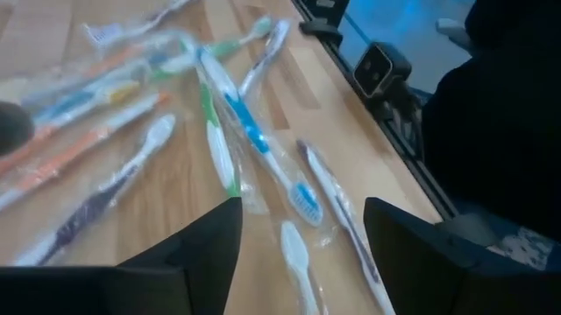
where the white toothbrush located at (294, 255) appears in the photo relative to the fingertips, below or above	below
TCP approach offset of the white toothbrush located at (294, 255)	0.038 m
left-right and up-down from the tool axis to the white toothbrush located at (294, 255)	left by 0.004 m and down by 0.051 m
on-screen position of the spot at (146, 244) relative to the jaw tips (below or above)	below
